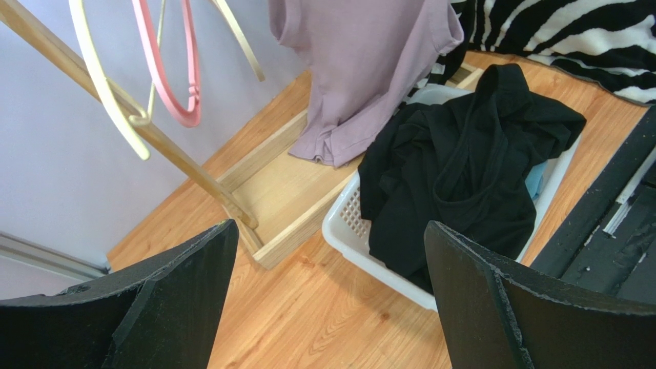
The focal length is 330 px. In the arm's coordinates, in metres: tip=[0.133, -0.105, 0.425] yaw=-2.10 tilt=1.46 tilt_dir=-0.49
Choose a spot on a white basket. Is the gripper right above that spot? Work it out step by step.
White basket: pixel (345, 228)
Where the gripper would land: (425, 350)
Error right in the image ≈ -0.098 m
Error up in the image ≈ 0.177 m
Image right, in the arm's axes = (cos(yaw), sin(yaw)) = (cos(-2.10), sin(-2.10)) = (-0.505, -0.863)
Image up, in the arm's axes = (-sin(yaw), cos(yaw)) = (0.863, -0.505)
Move = error right * image right + error up * image up = -0.098 * (-0.505, -0.863) + 0.177 * (0.863, -0.505) = (0.202, -0.005) m
Goal = tip + move = (0.133, -0.105) + (0.202, -0.005) = (0.335, -0.110) m
Distance to move = sqrt(0.202^2 + (-0.005)^2) = 0.202 m
Lined up (within 0.02 m)? 0.202 >= 0.02, so no
